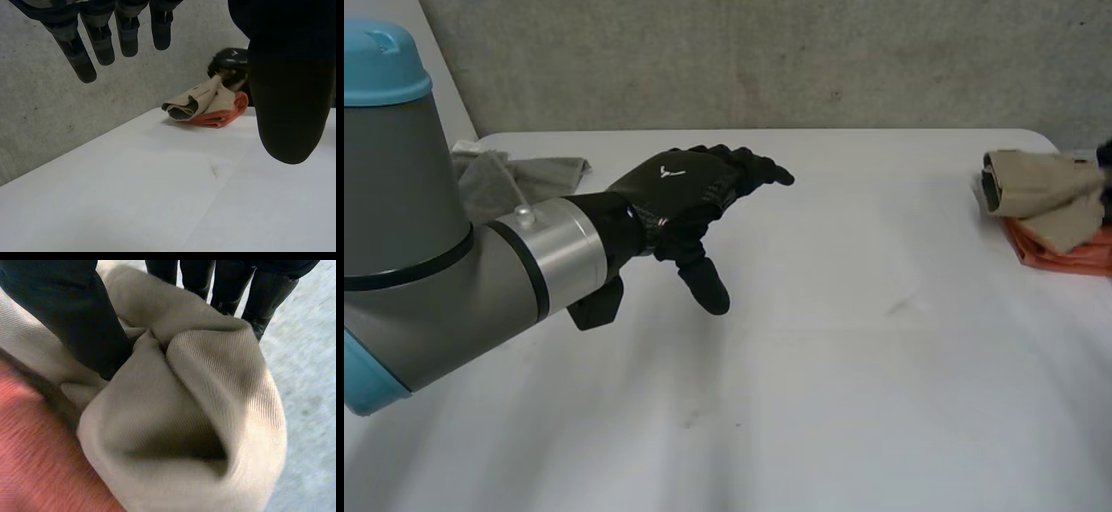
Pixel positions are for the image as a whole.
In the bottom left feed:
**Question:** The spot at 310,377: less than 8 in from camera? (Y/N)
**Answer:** N

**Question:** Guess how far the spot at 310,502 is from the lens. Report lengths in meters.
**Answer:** Roughly 0.428 m.

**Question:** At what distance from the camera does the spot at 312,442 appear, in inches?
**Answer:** Roughly 17.0 in.

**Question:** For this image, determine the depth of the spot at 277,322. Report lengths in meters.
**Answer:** Looks like 0.464 m.

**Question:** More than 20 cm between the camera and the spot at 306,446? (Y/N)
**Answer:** Y

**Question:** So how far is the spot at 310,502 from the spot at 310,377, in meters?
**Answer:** ~0.263 m

